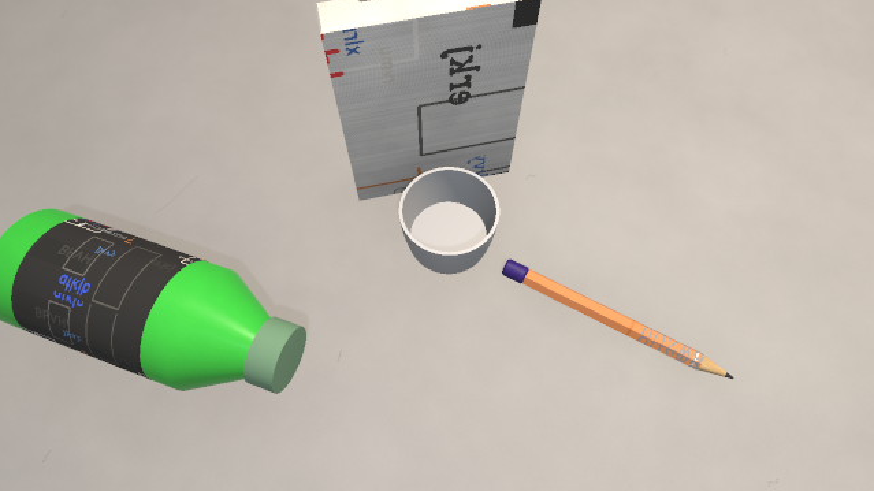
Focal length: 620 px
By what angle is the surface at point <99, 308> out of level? 25°.
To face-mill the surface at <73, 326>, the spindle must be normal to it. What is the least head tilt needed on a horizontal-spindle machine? 41°.
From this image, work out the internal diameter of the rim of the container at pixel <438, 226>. 4.5 centimetres.
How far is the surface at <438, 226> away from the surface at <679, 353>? 13.1 centimetres.
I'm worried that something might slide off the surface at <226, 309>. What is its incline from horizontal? 35°.
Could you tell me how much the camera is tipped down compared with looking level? 64°.
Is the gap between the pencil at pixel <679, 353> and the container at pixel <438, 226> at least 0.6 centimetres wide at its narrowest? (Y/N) Y.
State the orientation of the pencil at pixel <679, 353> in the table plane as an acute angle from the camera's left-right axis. 29°.
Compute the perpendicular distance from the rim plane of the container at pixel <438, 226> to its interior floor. 2.7 centimetres.
